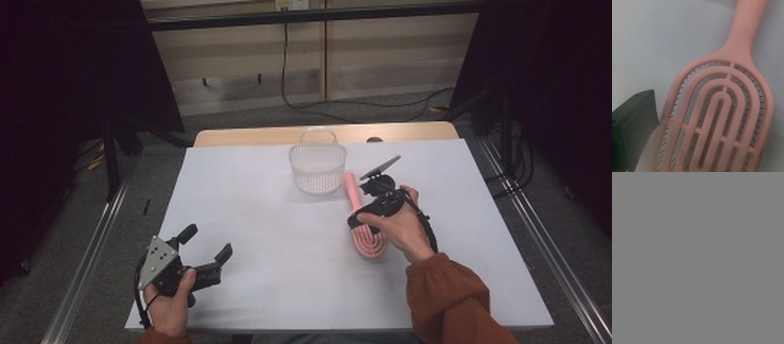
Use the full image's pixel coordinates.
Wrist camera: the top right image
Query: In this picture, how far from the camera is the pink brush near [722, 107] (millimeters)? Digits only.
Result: 99
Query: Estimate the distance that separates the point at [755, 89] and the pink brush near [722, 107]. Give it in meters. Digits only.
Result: 0.027
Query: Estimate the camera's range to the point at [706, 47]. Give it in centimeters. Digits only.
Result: 14.6
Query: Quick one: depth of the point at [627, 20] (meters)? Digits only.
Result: 0.167
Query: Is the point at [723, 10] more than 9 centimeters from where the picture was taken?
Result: Yep.
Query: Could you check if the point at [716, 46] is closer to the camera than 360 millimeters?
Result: Yep.
